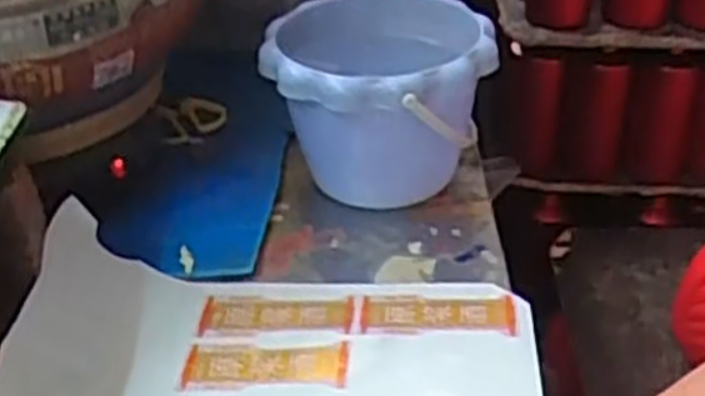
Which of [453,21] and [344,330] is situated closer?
[344,330]

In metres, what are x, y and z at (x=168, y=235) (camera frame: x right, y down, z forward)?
(-0.118, 0.024, 0.636)

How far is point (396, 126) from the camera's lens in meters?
0.608

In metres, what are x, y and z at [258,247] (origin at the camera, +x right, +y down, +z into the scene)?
(-0.061, 0.032, 0.634)

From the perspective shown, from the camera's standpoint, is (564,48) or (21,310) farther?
(564,48)

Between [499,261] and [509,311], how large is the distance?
54mm

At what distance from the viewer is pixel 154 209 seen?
2.126 feet

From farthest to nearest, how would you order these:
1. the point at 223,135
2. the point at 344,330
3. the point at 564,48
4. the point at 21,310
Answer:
the point at 564,48 > the point at 223,135 > the point at 344,330 > the point at 21,310

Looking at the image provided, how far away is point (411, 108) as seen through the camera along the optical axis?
1.947 feet

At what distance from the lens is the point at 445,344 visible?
0.552 metres

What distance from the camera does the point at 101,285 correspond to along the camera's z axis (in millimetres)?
571

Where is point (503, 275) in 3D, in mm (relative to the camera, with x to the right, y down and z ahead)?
(94, 48, 609)

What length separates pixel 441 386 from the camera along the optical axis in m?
0.523

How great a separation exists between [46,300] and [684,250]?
953 mm

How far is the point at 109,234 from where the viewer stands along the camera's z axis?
1.935ft

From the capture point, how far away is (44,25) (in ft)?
1.720

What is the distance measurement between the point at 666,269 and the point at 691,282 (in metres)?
0.211

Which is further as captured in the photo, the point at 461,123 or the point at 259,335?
the point at 461,123

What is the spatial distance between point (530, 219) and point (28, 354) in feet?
3.327

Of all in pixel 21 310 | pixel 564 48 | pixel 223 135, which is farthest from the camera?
pixel 564 48

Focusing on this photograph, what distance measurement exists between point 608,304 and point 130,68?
2.510ft

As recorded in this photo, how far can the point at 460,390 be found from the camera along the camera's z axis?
521mm

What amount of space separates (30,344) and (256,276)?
0.157m
